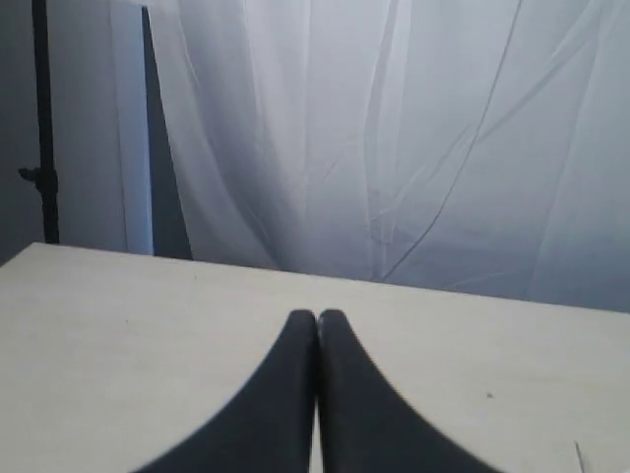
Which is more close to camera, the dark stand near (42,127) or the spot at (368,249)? It looks like the dark stand near (42,127) is nearer.
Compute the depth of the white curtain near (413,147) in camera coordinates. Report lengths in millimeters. It's about 876 millimeters away.
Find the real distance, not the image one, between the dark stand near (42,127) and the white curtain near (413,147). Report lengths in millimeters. Close to 614 millimeters.
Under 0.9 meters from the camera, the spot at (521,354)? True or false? true
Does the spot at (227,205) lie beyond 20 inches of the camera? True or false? true
